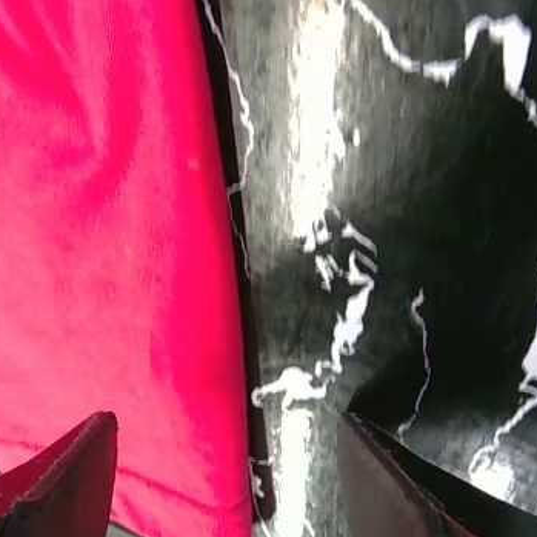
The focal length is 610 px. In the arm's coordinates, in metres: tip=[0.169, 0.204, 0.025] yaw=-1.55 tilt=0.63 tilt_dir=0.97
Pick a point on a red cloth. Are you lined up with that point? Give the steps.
Red cloth: at (36, 151)
Going straight down, the gripper lands at: (251, 401)
Gap right in the image ~ -0.060 m
Gap up in the image ~ 0.059 m
Image right, in the arm's axes = (cos(yaw), sin(yaw)) = (cos(-1.55), sin(-1.55)) = (0.021, -1.000)
Image up, in the arm's axes = (-sin(yaw), cos(yaw)) = (1.000, 0.021)
Move = gap right * image right + gap up * image up = -0.060 * (0.021, -1.000) + 0.059 * (1.000, 0.021) = (0.058, 0.061) m
Goal = tip + move = (0.169, 0.204) + (0.058, 0.061) = (0.227, 0.265) m
Distance to move = sqrt(0.058**2 + 0.061**2) = 0.084 m
Lined up (within 0.02 m)? 0.084 >= 0.02, so no
